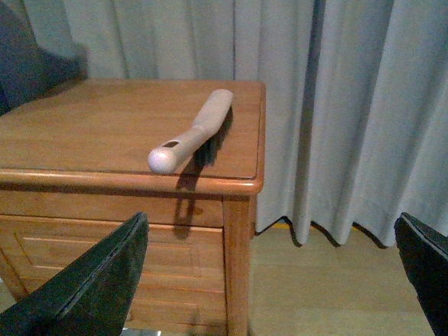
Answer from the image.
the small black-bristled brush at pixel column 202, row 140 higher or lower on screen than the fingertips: higher
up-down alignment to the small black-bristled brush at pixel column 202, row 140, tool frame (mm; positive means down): 90
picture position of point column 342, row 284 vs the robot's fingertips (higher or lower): lower
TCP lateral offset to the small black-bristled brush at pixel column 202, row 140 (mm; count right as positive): -57
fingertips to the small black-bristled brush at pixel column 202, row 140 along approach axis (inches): 9.3
